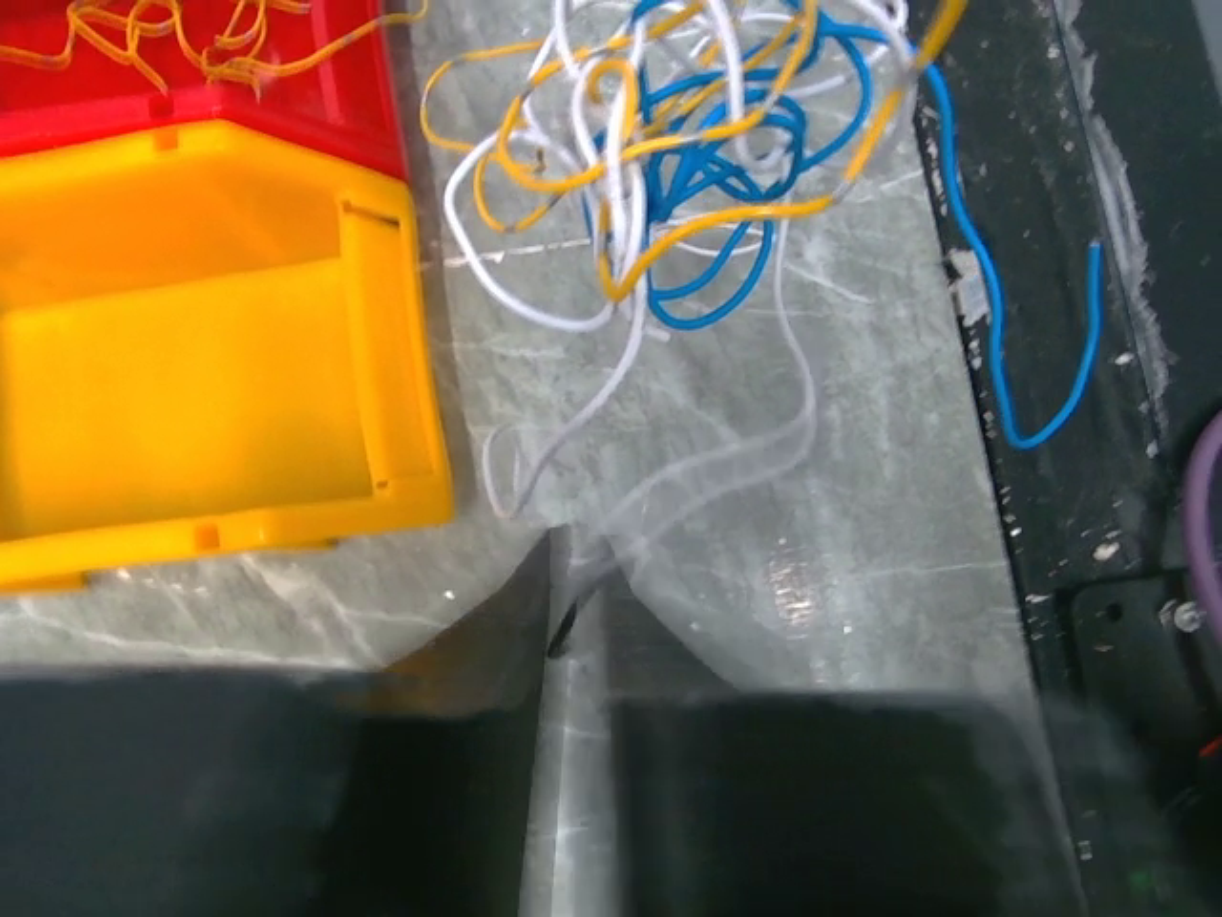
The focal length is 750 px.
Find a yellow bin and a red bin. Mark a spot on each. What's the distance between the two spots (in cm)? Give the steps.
Yellow bin: pixel (218, 381), depth ≈ 27.9 cm
Red bin: pixel (337, 109), depth ≈ 24.3 cm
Gap across the image ≈ 10.2 cm
Depth gap = 27.9 - 24.3 = 3.6 cm
Total distance = √(gap across the image² + depth gap²) = √(10.2² + 3.6²) = 10.8 cm
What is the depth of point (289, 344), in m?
0.281
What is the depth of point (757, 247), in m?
0.286
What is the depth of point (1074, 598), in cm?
26.6
